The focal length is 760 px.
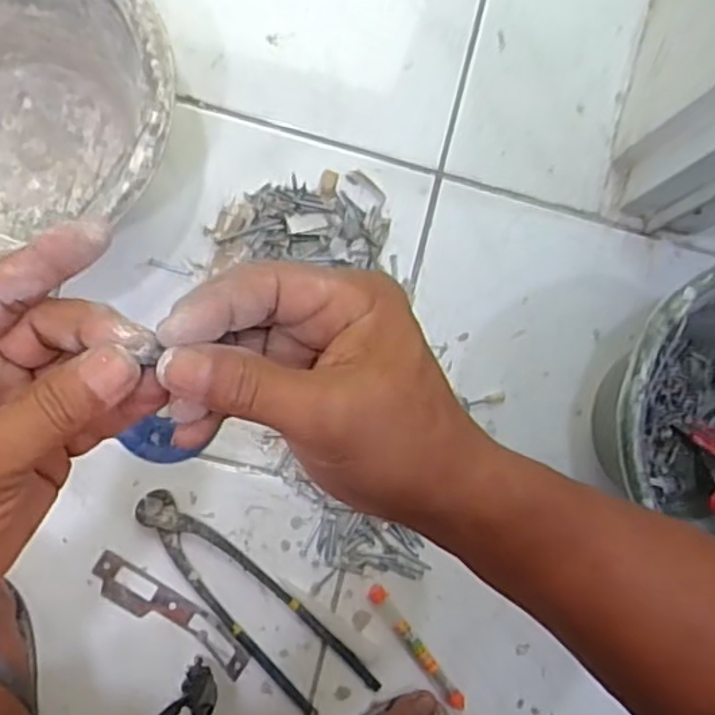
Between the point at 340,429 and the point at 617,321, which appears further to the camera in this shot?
the point at 617,321

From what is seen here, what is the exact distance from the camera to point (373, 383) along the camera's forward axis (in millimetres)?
266

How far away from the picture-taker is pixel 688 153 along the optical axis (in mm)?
601

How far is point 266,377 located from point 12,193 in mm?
486

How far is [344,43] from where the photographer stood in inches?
27.64

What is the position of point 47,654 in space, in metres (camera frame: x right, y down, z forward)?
(-0.261, 0.252, 0.623)

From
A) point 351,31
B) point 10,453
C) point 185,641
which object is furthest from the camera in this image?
point 351,31

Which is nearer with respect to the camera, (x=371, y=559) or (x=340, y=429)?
(x=340, y=429)

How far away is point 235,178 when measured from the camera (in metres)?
0.676

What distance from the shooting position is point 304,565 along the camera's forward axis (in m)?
0.657

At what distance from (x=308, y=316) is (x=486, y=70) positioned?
51.3cm

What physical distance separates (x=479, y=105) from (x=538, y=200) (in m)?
0.101

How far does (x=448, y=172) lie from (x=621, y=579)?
0.470 meters

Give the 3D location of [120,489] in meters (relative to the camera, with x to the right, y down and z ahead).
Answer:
(-0.204, 0.114, 0.646)

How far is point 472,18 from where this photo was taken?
0.715m

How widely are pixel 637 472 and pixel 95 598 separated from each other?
44.9 cm

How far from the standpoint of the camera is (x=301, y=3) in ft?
2.288

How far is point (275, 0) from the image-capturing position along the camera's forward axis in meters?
0.694

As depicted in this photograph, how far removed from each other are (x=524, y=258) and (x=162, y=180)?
1.073 ft

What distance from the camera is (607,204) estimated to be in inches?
27.81

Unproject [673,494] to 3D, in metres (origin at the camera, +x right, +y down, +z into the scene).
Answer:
(0.286, 0.125, 0.683)

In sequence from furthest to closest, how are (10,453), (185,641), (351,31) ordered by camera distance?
(351,31) → (185,641) → (10,453)

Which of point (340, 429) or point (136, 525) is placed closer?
point (340, 429)
